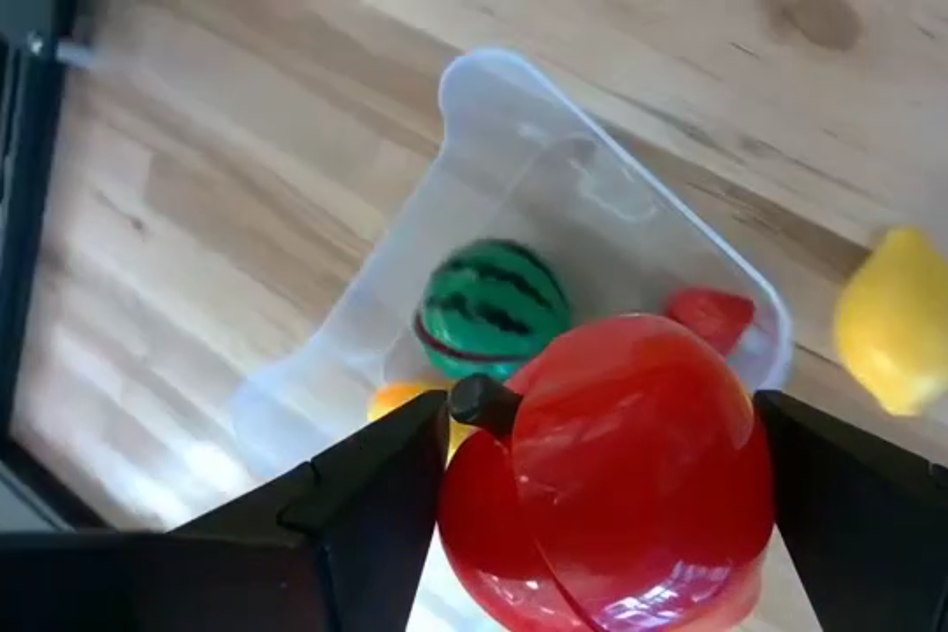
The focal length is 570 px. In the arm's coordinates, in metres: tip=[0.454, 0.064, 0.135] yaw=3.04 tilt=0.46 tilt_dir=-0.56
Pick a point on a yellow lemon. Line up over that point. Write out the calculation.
Yellow lemon: pixel (910, 313)
Spot straight below the gripper: (613, 420)
Offset right in the image ≈ 0.062 m
Offset up in the image ≈ 0.011 m
Image right, in the arm's axes = (cos(yaw), sin(yaw)) = (cos(3.04), sin(3.04)) = (-0.995, 0.101)
Image up, in the arm's axes = (-sin(yaw), cos(yaw)) = (-0.101, -0.995)
Move = offset right × image right + offset up × image up = 0.062 × (-0.995, 0.101) + 0.011 × (-0.101, -0.995) = (-0.063, -0.005) m
New position = tip + move = (0.454, 0.064) + (-0.063, -0.005) = (0.391, 0.059) m
Length of the move = √((-0.063)² + (-0.005)²) = 0.063 m
Lined up to begin with (within 0.02 m)? 0.063 ≥ 0.02, so no
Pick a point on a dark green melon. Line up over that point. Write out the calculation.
Dark green melon: pixel (495, 309)
Spot straight below the gripper: (613, 420)
Offset right in the image ≈ -0.077 m
Offset up in the image ≈ 0.007 m
Image right, in the arm's axes = (cos(yaw), sin(yaw)) = (cos(3.04), sin(3.04)) = (-0.995, 0.101)
Image up, in the arm's axes = (-sin(yaw), cos(yaw)) = (-0.101, -0.995)
Move = offset right × image right + offset up × image up = -0.077 × (-0.995, 0.101) + 0.007 × (-0.101, -0.995) = (0.076, -0.015) m
New position = tip + move = (0.454, 0.064) + (0.076, -0.015) = (0.530, 0.049) m
Length of the move = √(0.076² + (-0.015)²) = 0.077 m
Lined up to begin with (within 0.02 m)? 0.077 ≥ 0.02, so no
